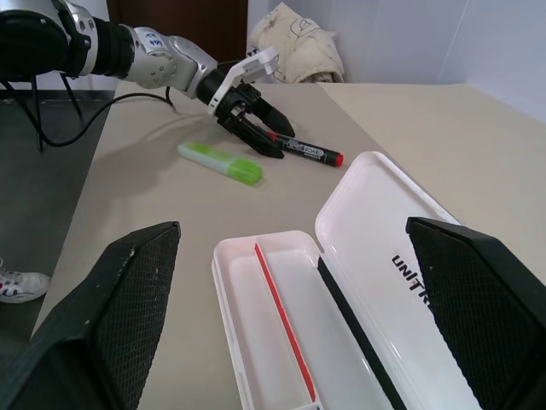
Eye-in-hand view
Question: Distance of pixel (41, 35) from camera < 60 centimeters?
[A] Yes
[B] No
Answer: [A]

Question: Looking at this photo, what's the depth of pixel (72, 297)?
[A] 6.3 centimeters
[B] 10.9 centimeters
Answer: [A]

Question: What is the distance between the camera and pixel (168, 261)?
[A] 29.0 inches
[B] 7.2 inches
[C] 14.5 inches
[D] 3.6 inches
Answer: [D]

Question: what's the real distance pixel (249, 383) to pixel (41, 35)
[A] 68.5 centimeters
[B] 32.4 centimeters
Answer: [B]

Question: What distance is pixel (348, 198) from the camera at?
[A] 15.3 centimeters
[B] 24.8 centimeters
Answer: [B]

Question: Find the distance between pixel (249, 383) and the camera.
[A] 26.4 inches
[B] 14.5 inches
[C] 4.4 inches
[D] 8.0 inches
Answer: [D]

